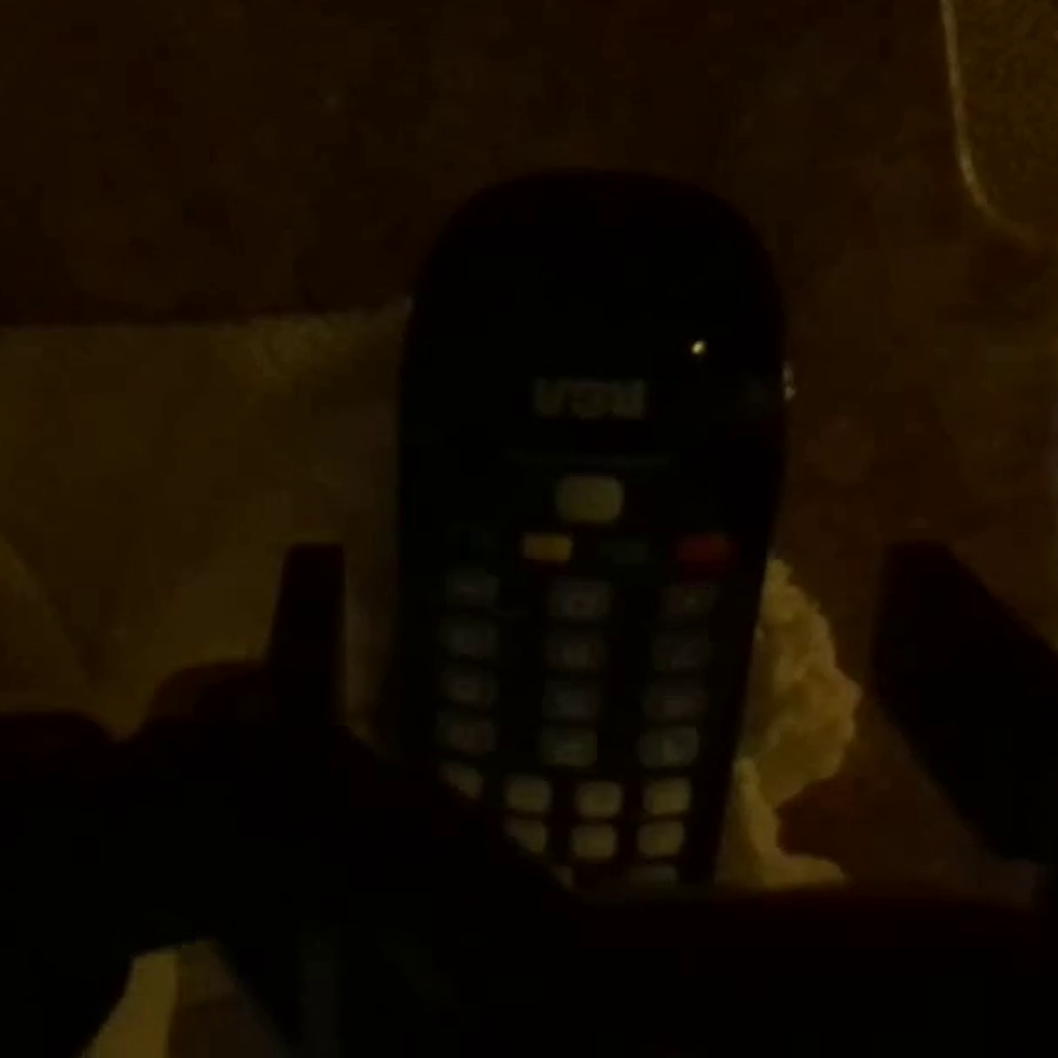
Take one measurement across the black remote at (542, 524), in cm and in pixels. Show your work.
True size: about 4.8 cm
Edge pixels: (399, 513), (770, 544)
Size in pixels = sqrt((770 - 399)^2 + (544 - 513)^2) = 372 px
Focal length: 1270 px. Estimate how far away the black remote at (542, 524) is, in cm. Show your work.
Depth = focal length * true size / size in pixels = 1270 * 4.8 / 372 = 16.4 cm
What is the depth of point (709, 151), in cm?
18.3
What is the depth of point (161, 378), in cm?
19.6
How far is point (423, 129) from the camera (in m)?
0.18
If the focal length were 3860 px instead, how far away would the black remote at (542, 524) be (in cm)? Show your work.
Depth = focal length * true size / size in pixels = 3860 * 4.8 / 372 = 49.8 cm
